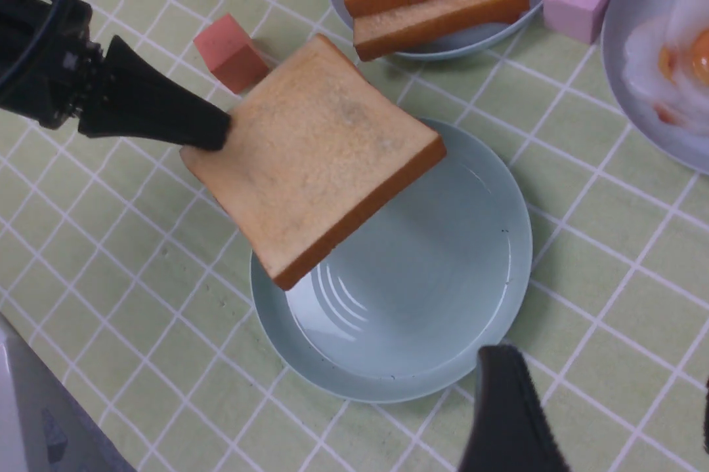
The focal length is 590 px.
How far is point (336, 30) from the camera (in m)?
0.459
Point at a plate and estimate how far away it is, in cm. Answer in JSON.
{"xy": [383, 322], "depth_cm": 38.4}
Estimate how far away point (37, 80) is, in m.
0.282
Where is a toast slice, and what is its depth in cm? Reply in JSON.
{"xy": [325, 151], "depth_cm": 33.4}
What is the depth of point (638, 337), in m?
0.338
